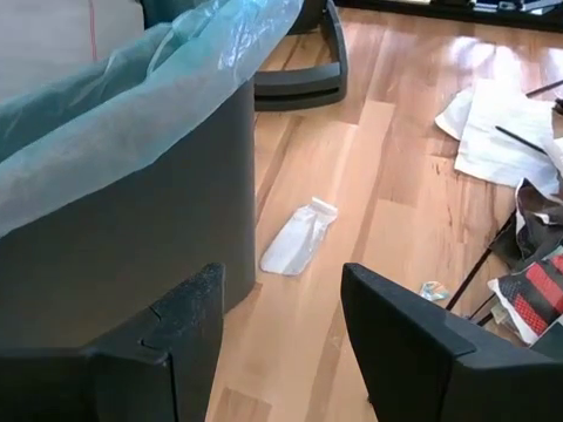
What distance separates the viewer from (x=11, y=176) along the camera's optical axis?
0.093 m

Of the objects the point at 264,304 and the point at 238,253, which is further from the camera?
the point at 264,304

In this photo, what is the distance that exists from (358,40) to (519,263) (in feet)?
1.288

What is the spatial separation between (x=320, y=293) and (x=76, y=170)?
0.971 ft

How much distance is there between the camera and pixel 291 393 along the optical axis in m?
0.317

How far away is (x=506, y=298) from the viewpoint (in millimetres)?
355

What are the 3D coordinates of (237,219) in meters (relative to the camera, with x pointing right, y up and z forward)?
(-0.028, -0.006, 0.240)

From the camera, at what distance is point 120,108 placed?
10.1 centimetres

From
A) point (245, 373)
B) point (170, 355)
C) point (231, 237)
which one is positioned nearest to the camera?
point (170, 355)

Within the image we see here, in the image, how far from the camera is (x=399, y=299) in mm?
81

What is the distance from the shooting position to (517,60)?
1.818 ft

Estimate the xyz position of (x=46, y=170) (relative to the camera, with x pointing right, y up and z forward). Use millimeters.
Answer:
(-63, 11, 97)

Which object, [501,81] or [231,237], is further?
[501,81]

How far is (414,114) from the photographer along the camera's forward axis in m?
0.501

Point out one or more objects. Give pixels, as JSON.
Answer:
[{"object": "small clear wrap", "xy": [297, 238]}]

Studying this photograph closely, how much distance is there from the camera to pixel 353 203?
1.395 ft

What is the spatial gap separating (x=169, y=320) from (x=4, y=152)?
0.078m

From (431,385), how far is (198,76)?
96 mm
